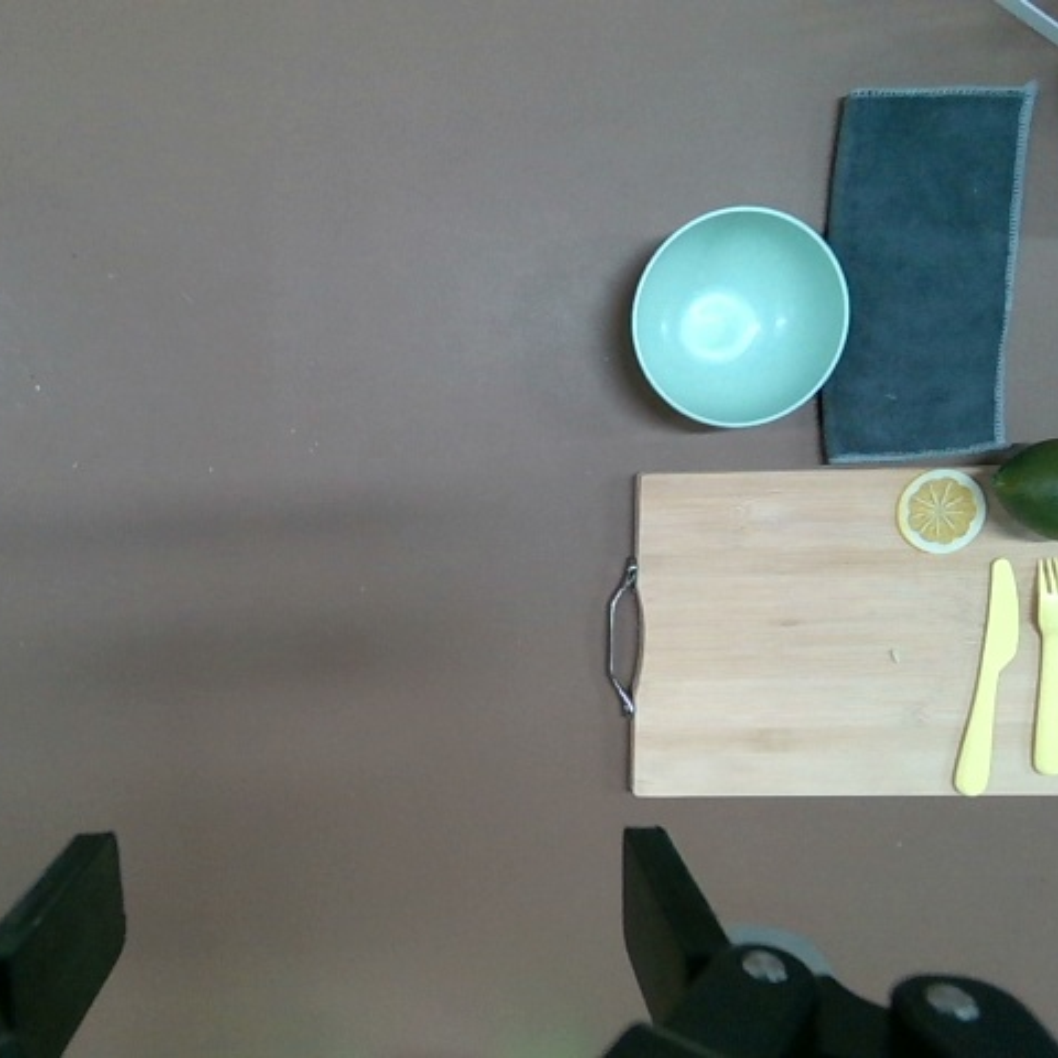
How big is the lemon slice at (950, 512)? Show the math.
True size: about 6.0 cm
Opposite edges: (898, 512), (986, 512)
Size in the image = 986 - 898 = 88 px
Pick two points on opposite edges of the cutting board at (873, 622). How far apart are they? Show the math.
True size: about 23.6 cm
Opposite edges: (873, 470), (873, 794)
Size in the image = 794 - 470 = 324 px
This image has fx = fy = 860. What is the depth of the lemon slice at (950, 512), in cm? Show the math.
Depth = focal length * true size / size in the image = 860 * 6.0 / 88 = 58.6 cm
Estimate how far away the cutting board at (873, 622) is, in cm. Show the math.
Depth = focal length * true size / size in the image = 860 * 23.6 / 324 = 62.6 cm
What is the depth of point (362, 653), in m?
0.621
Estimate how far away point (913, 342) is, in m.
0.572
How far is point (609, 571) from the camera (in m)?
0.606
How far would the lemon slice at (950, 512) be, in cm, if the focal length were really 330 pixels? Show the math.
Depth = focal length * true size / size in the image = 330 * 6.0 / 88 = 22.5 cm
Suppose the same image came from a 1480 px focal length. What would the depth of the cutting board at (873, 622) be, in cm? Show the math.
Depth = focal length * true size / size in the image = 1480 * 23.6 / 324 = 107.8 cm
